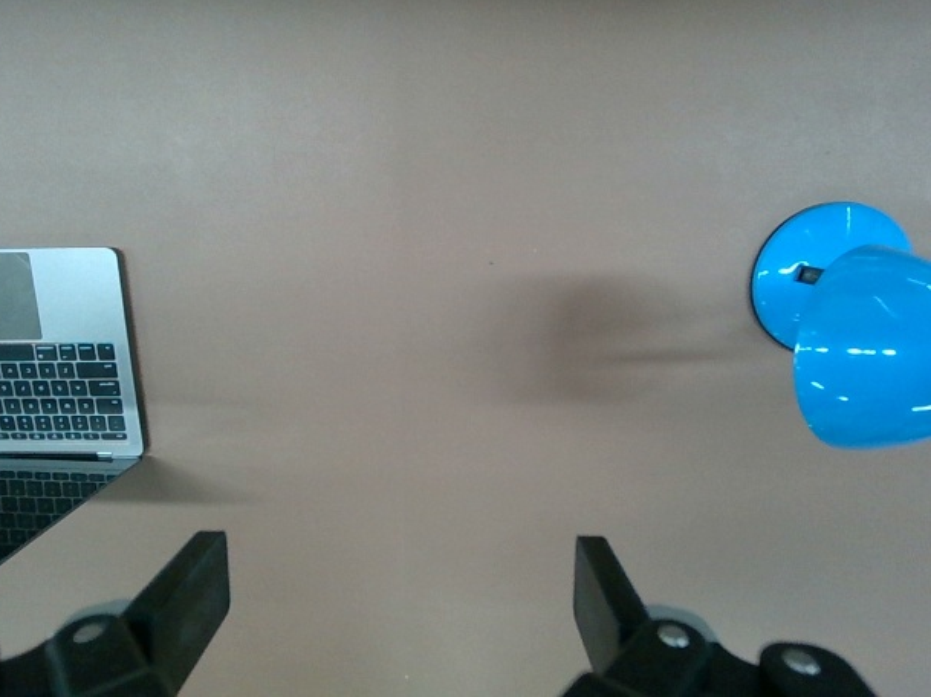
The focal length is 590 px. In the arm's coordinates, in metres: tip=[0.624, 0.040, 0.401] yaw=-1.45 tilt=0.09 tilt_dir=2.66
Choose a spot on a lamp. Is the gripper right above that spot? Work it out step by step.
Lamp: pixel (841, 288)
Spot straight below the gripper: (452, 313)
Gap right in the image ≈ 0.219 m
Gap up in the image ≈ 0.049 m
Image right, in the arm's axes = (cos(yaw), sin(yaw)) = (cos(-1.45), sin(-1.45)) = (0.121, -0.993)
Image up, in the arm's axes = (-sin(yaw), cos(yaw)) = (0.993, 0.121)
Move = gap right * image right + gap up * image up = 0.219 * (0.121, -0.993) + 0.049 * (0.993, 0.121) = (0.075, -0.212) m
New position = tip + move = (0.624, 0.040) + (0.075, -0.212) = (0.699, -0.172) m
Length of the move = sqrt(0.075^2 + (-0.212)^2) = 0.225 m
Lined up (within 0.02 m)? 0.225 >= 0.02, so no
